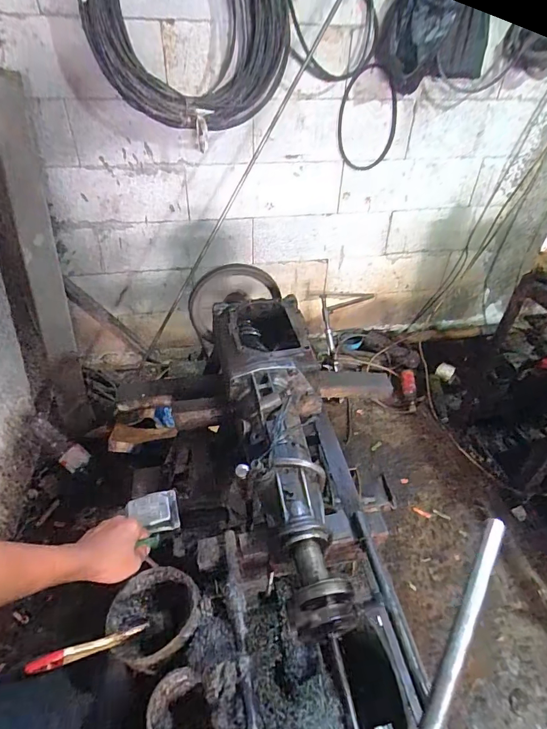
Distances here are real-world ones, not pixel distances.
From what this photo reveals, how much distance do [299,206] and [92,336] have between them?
1.06 m

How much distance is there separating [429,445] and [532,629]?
639 mm

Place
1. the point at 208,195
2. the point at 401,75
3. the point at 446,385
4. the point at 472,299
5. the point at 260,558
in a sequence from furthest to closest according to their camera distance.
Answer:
the point at 472,299
the point at 446,385
the point at 208,195
the point at 401,75
the point at 260,558

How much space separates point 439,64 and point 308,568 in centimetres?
157.6

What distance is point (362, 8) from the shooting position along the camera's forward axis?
124.1cm

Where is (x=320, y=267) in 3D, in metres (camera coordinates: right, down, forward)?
(0.204, -0.423, 1.827)

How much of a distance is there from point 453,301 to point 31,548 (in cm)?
206.9

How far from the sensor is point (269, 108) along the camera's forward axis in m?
1.32

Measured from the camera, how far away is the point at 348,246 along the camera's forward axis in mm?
1769

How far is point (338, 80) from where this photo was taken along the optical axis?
1.34 metres

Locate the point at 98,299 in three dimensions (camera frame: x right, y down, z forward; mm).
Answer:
(-732, -271, 1748)

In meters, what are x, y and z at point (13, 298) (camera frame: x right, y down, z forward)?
(-0.921, -0.234, 1.475)

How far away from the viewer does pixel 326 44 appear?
1.21 meters

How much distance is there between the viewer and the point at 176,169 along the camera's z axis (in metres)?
1.48

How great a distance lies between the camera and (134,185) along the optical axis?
151.3cm

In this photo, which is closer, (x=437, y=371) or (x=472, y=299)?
(x=437, y=371)

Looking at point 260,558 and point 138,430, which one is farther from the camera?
point 138,430

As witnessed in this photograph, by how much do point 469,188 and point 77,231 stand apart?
5.146 feet

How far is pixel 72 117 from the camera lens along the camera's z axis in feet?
4.52

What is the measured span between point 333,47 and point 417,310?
1.21m

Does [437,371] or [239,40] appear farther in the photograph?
[437,371]

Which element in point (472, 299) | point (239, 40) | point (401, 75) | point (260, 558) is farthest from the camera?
point (472, 299)

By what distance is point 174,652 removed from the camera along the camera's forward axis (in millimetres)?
544
